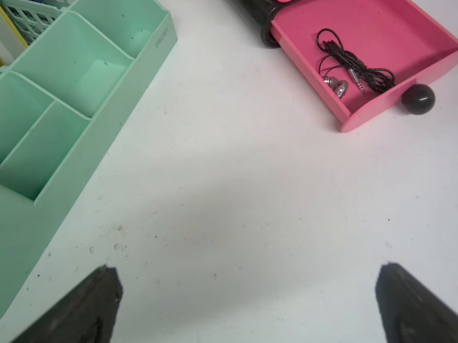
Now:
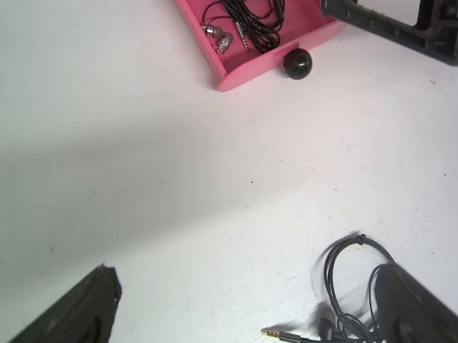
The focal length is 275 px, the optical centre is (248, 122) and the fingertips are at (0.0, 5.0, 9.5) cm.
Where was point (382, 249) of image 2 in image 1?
out of view
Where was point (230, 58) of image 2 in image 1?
[348, 102]
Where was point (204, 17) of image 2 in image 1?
[320, 70]
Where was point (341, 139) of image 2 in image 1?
out of view
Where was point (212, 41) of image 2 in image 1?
[331, 89]
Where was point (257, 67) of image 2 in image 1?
[377, 106]
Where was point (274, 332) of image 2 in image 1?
out of view
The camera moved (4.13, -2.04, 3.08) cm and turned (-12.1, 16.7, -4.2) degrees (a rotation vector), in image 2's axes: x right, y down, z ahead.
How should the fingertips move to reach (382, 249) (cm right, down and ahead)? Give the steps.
Same point in image 1: out of view, so can't triangulate
Estimated depth ≈ 26.5 cm
Right of the camera ≈ 12.9 cm
Down from the camera ≈ 11.4 cm
Offset = (right, down, depth) − fingertips = (12.9, 11.4, 26.5) − (0.0, 5.0, 9.5) = (12.9, 6.4, 17.0) cm
Between the fingers? no
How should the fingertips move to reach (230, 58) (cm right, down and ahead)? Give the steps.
Same point in image 1: (348, 102)
Lens distortion: small
Corrected for the turn = (348, 102) rotated by (12.1, -16.7, 4.2) degrees = (269, 49)
Shift in x = 269 − 230 = 39 px
Pixels from centre = 269 − 248 = 21 px
Depth = (focal length × move right − pixels from centre × move ahead) / shift = (275 × 4.13 − 21 × 3.08) / 39 = (1135.75 − 64.68) / 39 = 1071.07 / 39 = 27.5 cm
Right of the camera ≈ -1.9 cm
Down from the camera ≈ -6.0 cm
Offset = (right, down, depth) − fingertips = (-1.9, -6.0, 27.5) − (0.0, 5.0, 9.5) = (-1.9, -11.0, 18.0) cm
Between the fingers? no
